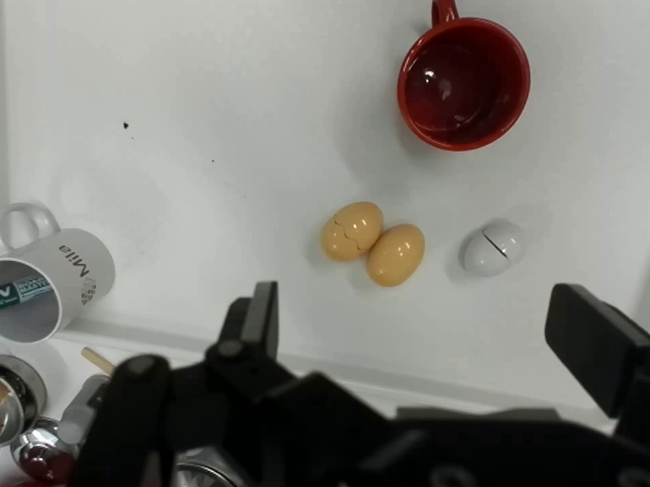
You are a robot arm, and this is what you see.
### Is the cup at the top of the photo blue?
No, it's red.

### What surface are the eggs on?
They are on a smooth white surface.

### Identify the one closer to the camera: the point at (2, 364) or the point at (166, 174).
The point at (166, 174).

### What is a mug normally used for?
Drinking hot beverages

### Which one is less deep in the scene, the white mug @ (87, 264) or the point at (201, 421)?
The point at (201, 421).

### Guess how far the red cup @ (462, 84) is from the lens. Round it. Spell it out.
Forty-two centimetres.

